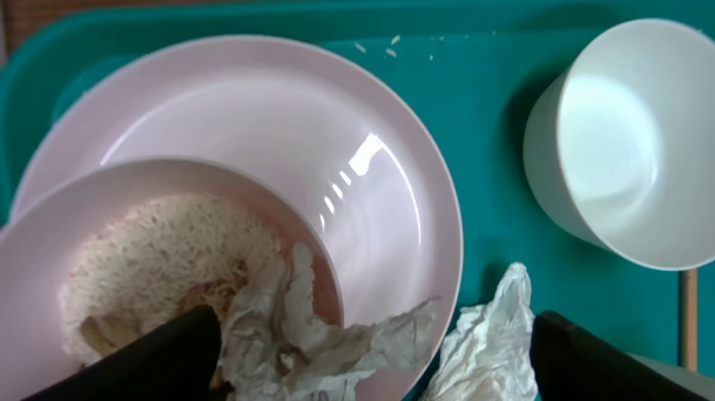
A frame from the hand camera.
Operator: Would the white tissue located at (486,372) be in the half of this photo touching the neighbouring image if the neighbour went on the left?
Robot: no
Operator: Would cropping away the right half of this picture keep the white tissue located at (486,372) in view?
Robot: no
